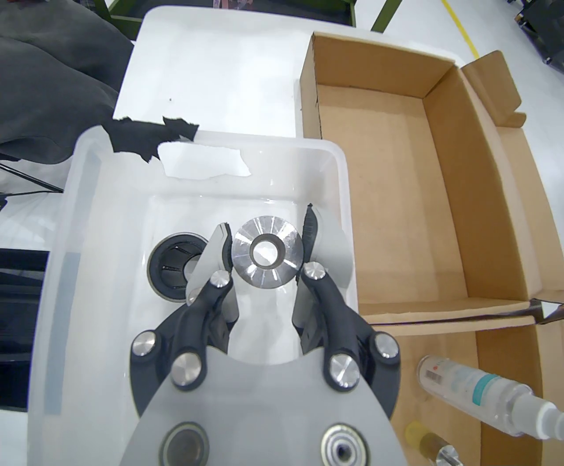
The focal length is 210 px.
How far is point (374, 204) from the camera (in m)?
0.266
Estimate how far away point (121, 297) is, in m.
0.199
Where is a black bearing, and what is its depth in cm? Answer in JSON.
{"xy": [169, 269], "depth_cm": 16.6}
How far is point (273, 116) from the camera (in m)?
0.284
